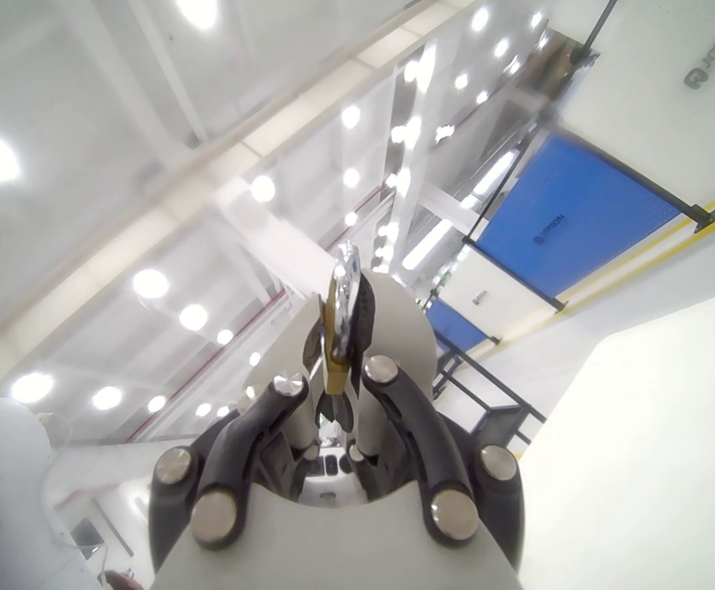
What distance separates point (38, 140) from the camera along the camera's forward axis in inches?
87.55

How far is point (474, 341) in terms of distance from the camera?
13.653ft

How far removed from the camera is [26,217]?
7.951ft

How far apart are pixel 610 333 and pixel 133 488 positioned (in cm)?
689.5

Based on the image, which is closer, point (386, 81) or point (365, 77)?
point (365, 77)

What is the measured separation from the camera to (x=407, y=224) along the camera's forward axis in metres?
6.157

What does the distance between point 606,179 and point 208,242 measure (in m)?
3.843

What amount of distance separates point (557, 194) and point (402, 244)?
4.131 meters

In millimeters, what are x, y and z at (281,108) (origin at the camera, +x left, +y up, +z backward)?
(813, 1982, -3329)

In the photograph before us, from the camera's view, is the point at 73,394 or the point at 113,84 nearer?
the point at 113,84

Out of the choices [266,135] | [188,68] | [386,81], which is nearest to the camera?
[188,68]

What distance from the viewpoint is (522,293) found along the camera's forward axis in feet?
10.615

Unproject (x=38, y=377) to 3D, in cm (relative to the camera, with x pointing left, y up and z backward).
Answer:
(341.2, -88.3, -306.2)

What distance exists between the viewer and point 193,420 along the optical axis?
5859 millimetres

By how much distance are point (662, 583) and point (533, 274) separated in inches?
128.06

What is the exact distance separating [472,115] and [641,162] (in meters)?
4.386

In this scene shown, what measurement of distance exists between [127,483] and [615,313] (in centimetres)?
699.7

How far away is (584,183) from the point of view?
2.199 m

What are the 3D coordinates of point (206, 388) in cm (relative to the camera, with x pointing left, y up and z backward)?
(273.4, -169.6, -551.9)

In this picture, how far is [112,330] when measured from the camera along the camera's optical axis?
3513mm

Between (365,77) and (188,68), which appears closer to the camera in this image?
(188,68)

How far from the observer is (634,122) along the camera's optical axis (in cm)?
174.1

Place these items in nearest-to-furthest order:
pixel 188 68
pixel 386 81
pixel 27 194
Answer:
pixel 27 194
pixel 188 68
pixel 386 81
